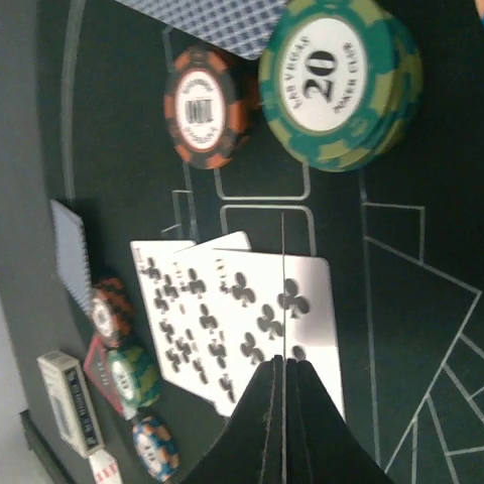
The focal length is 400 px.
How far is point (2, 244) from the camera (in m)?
0.464
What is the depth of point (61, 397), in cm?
36.2
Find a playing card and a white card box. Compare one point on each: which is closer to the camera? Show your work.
Playing card: pixel (164, 284), depth ≈ 20.9 cm
White card box: pixel (62, 370), depth ≈ 34.8 cm
Comparison: 20.9 < 34.8
Answer: playing card
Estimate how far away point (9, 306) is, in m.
0.524
